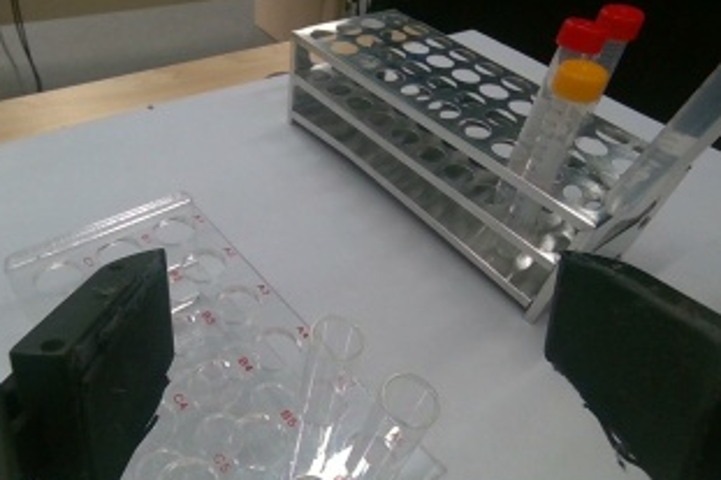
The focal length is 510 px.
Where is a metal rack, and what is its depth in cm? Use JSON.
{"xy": [416, 105], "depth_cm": 29.5}
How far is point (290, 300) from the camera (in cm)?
27.9
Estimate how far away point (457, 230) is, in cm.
30.5
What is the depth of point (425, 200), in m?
0.32
